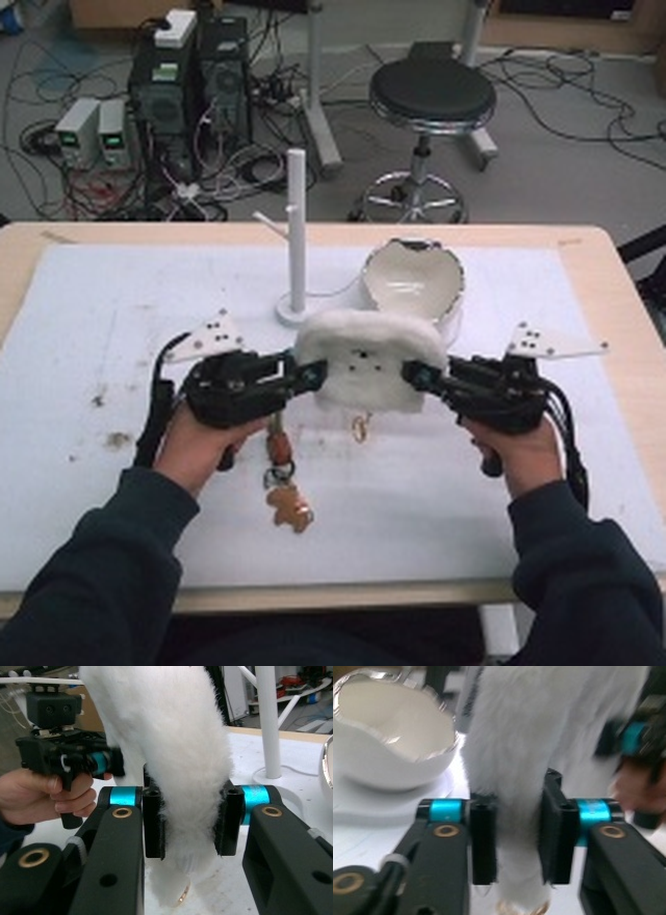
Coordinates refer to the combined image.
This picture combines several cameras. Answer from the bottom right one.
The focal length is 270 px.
[request] Determine whether pixel [433, 871] is located at a distance greater than 24 mm from the camera. Return a boolean.
[reply] True
[request] How much distance separates the camera from pixel [438, 763]? A rough figure will do.
[reply] 265 mm.
[request] Is pixel [569, 734] farther from the camera than pixel [453, 772], or is it the other way around?
[reply] Pixel [453, 772] is the farther one.
[request] how far away is pixel [393, 801] from the camera in this shot
A rough figure will do.
[reply] 273 mm, roughly.
[request] What's the range from the camera to pixel [342, 857]? A rough figure will do.
[reply] Depth: 212 mm.
[request] What's the range from the camera to pixel [406, 669]? A rough figure will do.
[reply] Somewhere near 2086 mm.
